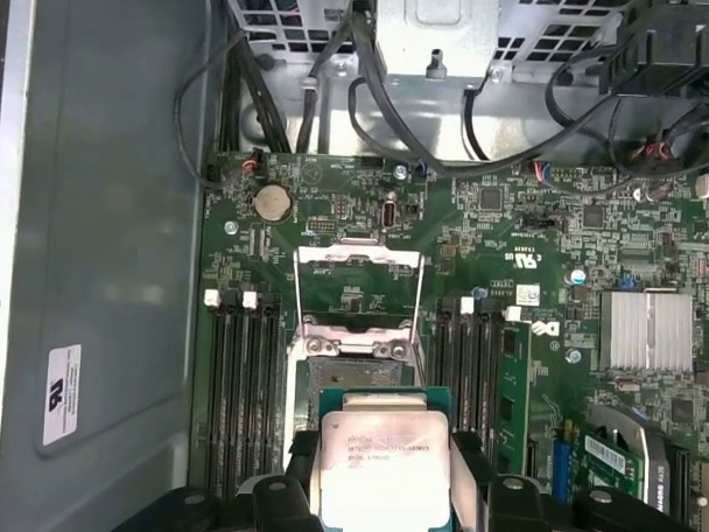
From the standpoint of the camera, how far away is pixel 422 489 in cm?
15.4

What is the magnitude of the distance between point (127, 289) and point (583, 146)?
257 millimetres

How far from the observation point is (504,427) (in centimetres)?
23.8

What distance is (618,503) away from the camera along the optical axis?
0.101 metres

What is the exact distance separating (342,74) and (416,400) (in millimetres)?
203

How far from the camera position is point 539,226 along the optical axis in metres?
0.257

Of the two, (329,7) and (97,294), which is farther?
(329,7)

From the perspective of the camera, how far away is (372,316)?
0.849ft

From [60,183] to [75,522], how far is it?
4.66 inches

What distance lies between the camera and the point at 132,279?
0.193 meters

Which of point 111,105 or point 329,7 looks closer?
point 111,105

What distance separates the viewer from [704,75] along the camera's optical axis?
0.193m

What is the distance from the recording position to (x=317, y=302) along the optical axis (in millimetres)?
260

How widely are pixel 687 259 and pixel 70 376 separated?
302mm

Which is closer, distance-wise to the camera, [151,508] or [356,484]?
[151,508]

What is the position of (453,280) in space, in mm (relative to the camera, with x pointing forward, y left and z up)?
(259, -55, -8)

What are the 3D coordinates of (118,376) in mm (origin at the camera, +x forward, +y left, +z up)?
(185, 95, -44)

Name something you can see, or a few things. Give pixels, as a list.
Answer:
- cover [357,256]
